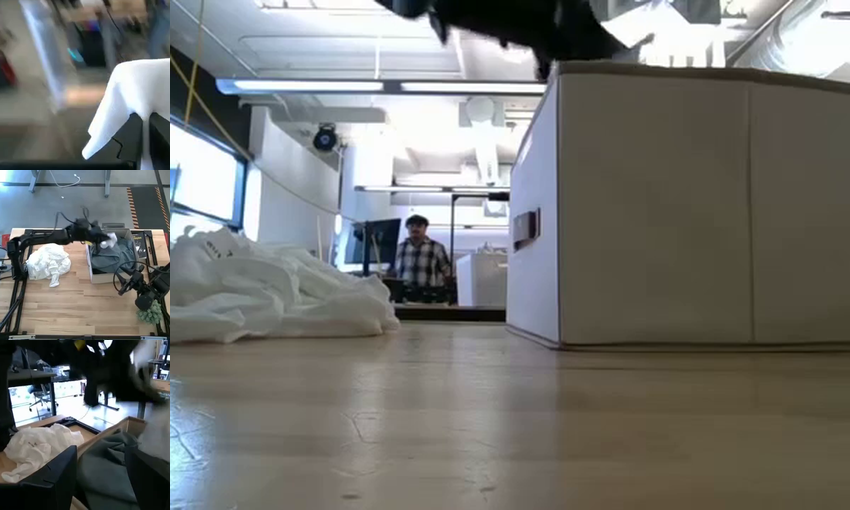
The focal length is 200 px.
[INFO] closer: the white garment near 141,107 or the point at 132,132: The point at 132,132.
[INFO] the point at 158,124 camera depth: 8.2 centimetres.
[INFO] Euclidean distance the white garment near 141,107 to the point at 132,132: 2.6 centimetres.
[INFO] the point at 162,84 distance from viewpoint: 10.3 centimetres.
